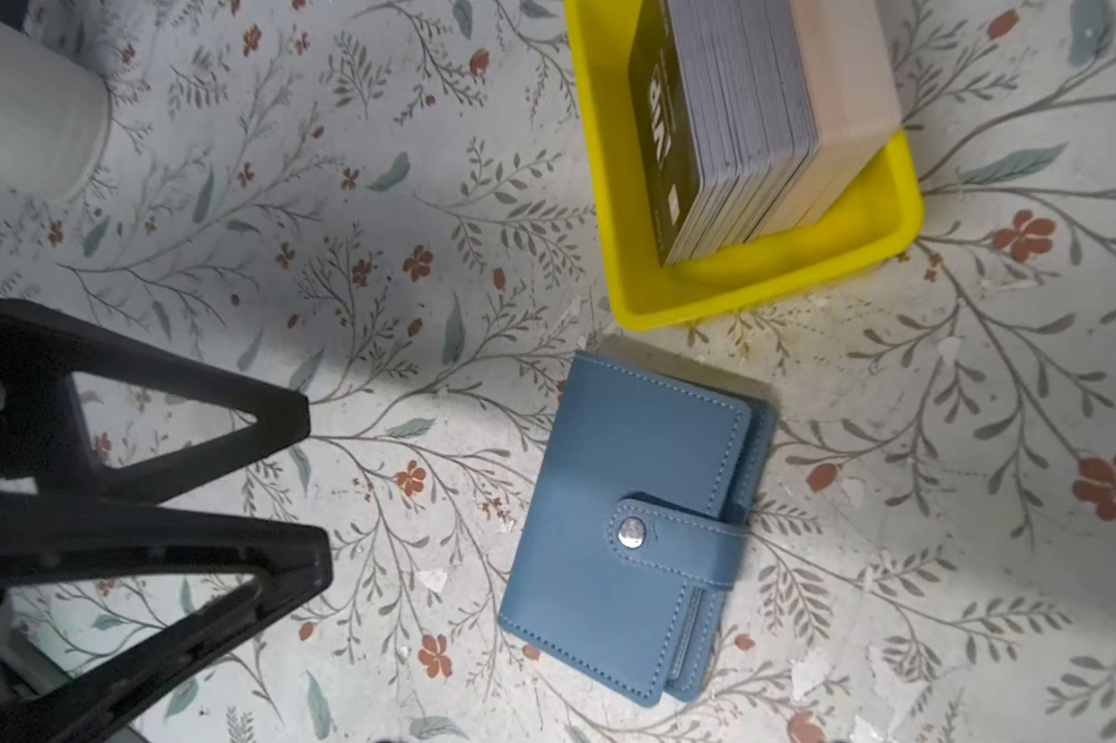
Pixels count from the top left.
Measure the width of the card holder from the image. 8.0 cm
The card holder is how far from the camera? 22.0 cm
